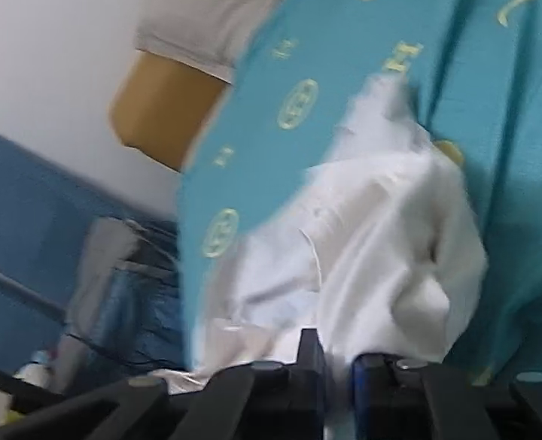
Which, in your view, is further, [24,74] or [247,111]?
[24,74]

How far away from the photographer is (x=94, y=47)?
4.114ft

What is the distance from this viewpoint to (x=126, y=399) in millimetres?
86

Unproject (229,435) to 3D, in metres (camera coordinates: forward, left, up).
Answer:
(0.074, 0.006, -0.030)

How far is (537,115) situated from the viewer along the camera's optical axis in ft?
1.130

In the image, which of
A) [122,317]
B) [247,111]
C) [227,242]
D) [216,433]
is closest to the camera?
[216,433]

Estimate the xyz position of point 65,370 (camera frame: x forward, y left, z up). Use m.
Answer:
(1.173, 0.468, -0.338)

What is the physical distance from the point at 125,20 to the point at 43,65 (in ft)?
0.775

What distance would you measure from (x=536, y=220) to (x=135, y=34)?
1047 millimetres

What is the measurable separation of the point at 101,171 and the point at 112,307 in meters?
0.448

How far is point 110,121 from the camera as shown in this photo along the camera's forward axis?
128.9 cm

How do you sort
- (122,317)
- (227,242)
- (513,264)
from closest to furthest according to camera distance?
(513,264)
(227,242)
(122,317)

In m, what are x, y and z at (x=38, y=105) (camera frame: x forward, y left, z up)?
(1.312, 0.593, 0.284)

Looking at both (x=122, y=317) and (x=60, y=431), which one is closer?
(x=60, y=431)

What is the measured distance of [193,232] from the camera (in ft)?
2.892

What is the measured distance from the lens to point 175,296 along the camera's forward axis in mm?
1171

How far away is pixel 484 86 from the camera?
40.7cm

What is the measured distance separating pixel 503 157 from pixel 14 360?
156.2cm

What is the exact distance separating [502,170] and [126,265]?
0.924 meters

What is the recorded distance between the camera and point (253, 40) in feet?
3.200

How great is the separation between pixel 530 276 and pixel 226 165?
64.1 centimetres

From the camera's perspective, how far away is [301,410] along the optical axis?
9.4 cm
